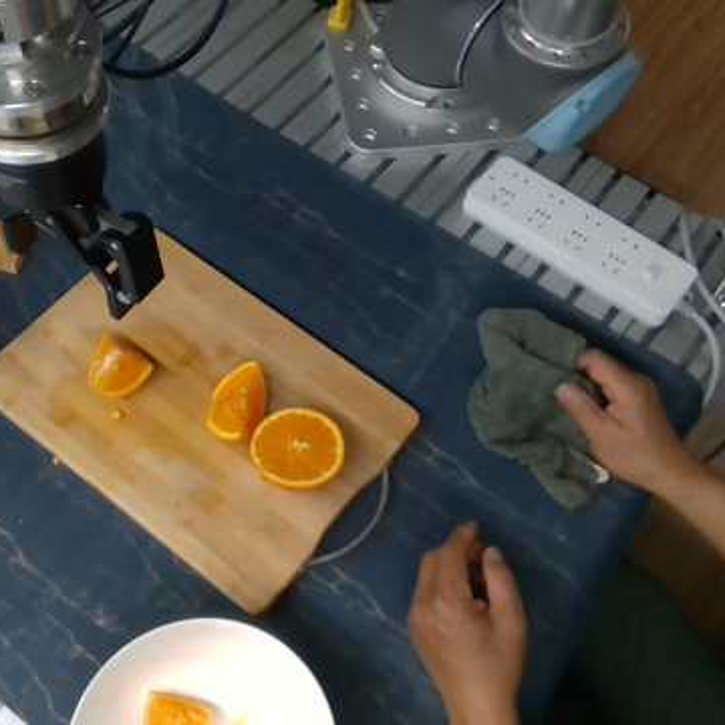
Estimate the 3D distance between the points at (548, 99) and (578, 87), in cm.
2.8
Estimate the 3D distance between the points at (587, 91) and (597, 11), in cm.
8.3
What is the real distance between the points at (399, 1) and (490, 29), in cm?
10.6
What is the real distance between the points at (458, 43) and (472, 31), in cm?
1.8
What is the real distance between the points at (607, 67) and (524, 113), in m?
0.084
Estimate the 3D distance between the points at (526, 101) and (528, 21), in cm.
8.2
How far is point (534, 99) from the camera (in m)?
0.873
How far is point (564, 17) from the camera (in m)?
0.791
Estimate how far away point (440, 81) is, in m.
0.983
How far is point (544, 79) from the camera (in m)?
0.848
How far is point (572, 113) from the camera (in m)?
0.856
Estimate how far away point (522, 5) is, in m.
0.820
